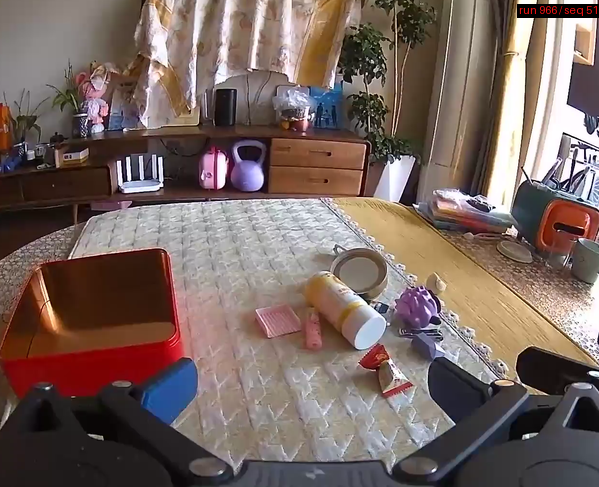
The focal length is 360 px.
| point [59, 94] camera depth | 1.59 m. |
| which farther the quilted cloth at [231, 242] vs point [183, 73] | Point [183, 73]. |
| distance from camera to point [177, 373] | 0.11 m. |
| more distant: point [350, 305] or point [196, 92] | Point [196, 92]. |
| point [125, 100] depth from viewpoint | 1.78 m. |
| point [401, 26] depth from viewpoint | 1.68 m. |
